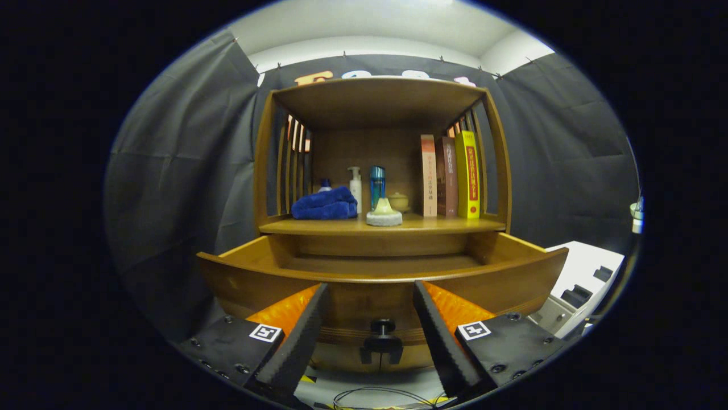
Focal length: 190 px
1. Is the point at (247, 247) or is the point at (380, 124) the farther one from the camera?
The point at (380, 124)
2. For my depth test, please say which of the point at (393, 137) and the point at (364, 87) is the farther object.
The point at (393, 137)
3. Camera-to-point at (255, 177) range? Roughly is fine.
366 mm
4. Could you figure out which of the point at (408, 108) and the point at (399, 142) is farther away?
The point at (399, 142)
